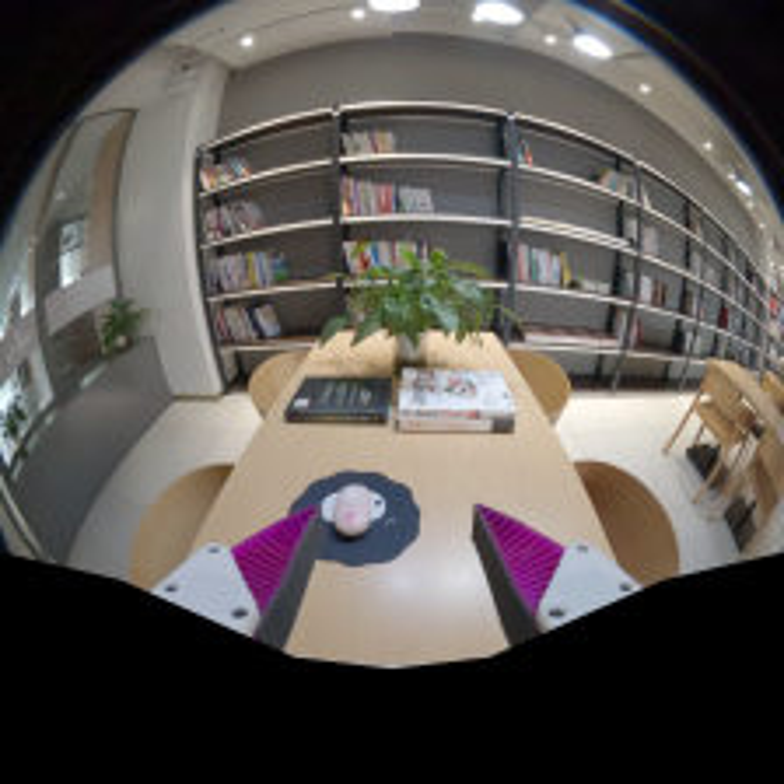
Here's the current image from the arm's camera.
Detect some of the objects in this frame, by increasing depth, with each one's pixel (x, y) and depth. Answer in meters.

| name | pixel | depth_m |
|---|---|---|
| pink computer mouse | [351, 512] | 0.440 |
| dark round mat | [397, 526] | 0.455 |
| wooden chair | [169, 526] | 0.479 |
| thick white book | [411, 425] | 0.669 |
| thick white book | [435, 393] | 0.707 |
| black book | [320, 400] | 0.736 |
| green potted plant | [435, 292] | 0.763 |
| wooden chair | [540, 372] | 1.046 |
| wooden chair | [271, 379] | 1.046 |

